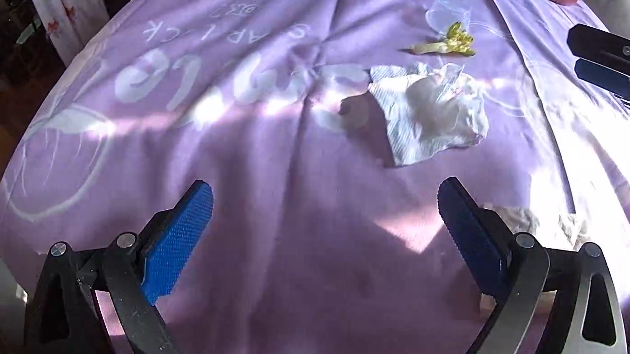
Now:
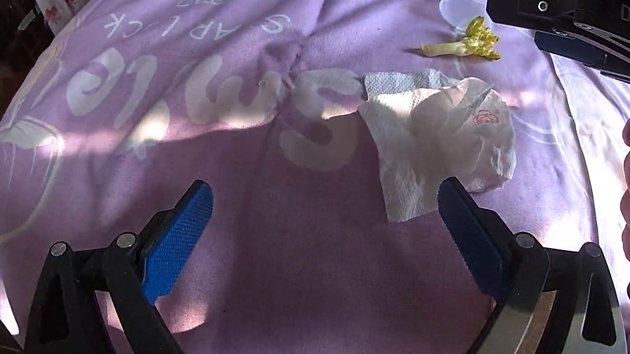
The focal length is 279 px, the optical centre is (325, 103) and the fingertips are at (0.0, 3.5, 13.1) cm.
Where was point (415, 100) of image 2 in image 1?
[408, 82]
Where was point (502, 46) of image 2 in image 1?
[477, 44]
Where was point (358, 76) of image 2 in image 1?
[365, 68]
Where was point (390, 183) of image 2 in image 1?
[395, 137]
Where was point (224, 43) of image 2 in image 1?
[258, 46]
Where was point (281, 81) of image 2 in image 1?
[307, 73]
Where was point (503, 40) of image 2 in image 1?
[478, 39]
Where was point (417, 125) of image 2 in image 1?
[411, 99]
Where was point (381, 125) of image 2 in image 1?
[385, 98]
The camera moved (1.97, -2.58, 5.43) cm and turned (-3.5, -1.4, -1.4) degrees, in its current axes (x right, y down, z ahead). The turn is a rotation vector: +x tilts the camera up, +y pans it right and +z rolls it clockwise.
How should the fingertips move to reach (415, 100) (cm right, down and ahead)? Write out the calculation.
In image 1: (408, 82)
Lens distortion: small
Without the rotation = (408, 82) rotated by (3.5, 1.4, 1.4) degrees = (417, 67)
Disparity in y = 67 - 100 = -33 px
Pixels from centre = 67 - 103 = -36 px
Depth = (focal length * move down - pixels from centre * move ahead) / disparity = (279 * (-2.58) - (-36) * 5.43) / (-33) = (-719.82 - (-195.48)) / (-33) = -524.34 / (-33) = 15.9 cm
Right of the camera ≈ 5.3 cm
Down from the camera ≈ -0.2 cm
Offset = (right, down, depth) - fingertips = (5.3, -0.2, 15.9) - (0.0, 3.5, 13.1) = (5.3, -3.7, 2.8) cm
If I closed now, would that point be between the fingertips? no
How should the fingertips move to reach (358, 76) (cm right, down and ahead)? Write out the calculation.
In image 1: (365, 68)
Lens distortion: small
Without the rotation = (365, 68) rotated by (3.5, 1.4, 1.4) degrees = (373, 51)
Disparity in y = 51 - 76 = -25 px
Pixels from centre = 51 - 103 = -52 px
Depth = (focal length * move down - pixels from centre * move ahead) / disparity = (279 * (-2.58) - (-52) * 5.43) / (-25) = (-719.82 - (-282.36)) / (-25) = -437.46 / (-25) = 17.5 cm
Right of the camera = (x - centre x) * depth / focal length = (358 - 325) * 17.5 / 279 = 2.1 cm
Down from the camera = (y - centre y) * depth / focal length = (76 - 103) * 17.5 / 279 = -1.7 cm
Offset = (right, down, depth) - fingertips = (2.1, -1.7, 17.5) - (0.0, 3.5, 13.1) = (2.1, -5.2, 4.4) cm
If I closed now, would that point be between the fingertips? no
